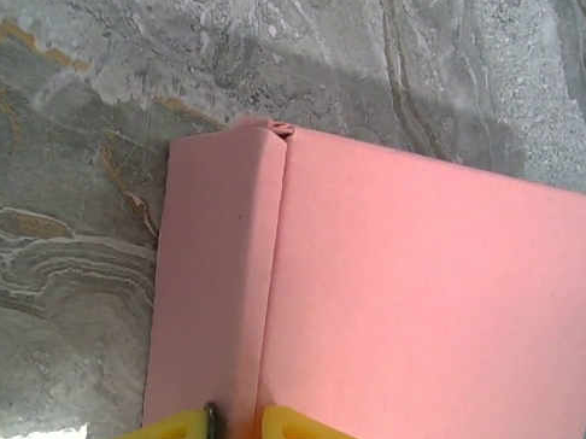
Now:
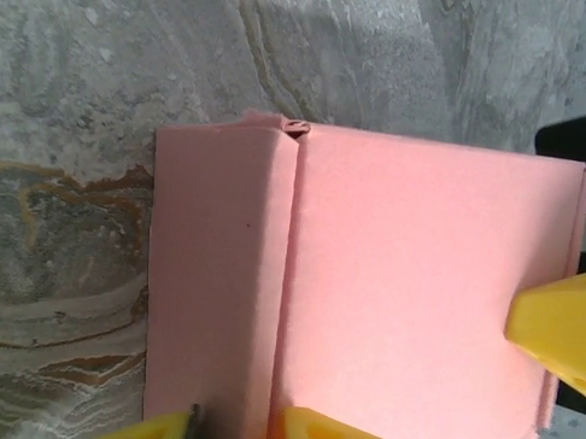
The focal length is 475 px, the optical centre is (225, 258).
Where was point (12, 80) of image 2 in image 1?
[213, 60]
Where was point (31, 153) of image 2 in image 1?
[214, 111]
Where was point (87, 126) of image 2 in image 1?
[254, 103]
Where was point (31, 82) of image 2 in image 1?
[225, 64]
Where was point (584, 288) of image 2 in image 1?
out of view
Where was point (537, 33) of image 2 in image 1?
out of view
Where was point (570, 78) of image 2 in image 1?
out of view
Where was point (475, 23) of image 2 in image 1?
out of view
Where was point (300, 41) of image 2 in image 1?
[436, 85]
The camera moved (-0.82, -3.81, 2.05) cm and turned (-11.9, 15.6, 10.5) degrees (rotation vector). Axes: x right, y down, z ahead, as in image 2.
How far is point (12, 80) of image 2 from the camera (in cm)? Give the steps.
In image 1: (213, 60)
Lens distortion: small
Corrected for the turn = (213, 60) rotated by (11.9, -15.6, -10.5) degrees = (15, -66)
Disparity in y = -66 - 80 = -146 px
Pixels from centre = -66 - 258 = -324 px
Depth = (focal length · move down - pixels from centre · move ahead) / disparity = (475 · (-3.81) - (-324) · 2.05) / (-146) = (-1809.75 - (-664.2)) / (-146) = -1145.55 / (-146) = 7.8 cm
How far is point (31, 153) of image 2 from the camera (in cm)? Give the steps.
In image 1: (214, 111)
Lens distortion: small
Corrected for the turn = (214, 111) rotated by (11.9, -15.6, -10.5) degrees = (31, 0)
Disparity in y = 0 - 153 = -153 px
Pixels from centre = 0 - 258 = -258 px
Depth = (focal length · move down - pixels from centre · move ahead) / disparity = (475 · (-3.81) - (-258) · 2.05) / (-153) = (-1809.75 - (-528.9)) / (-153) = -1280.85 / (-153) = 8.4 cm
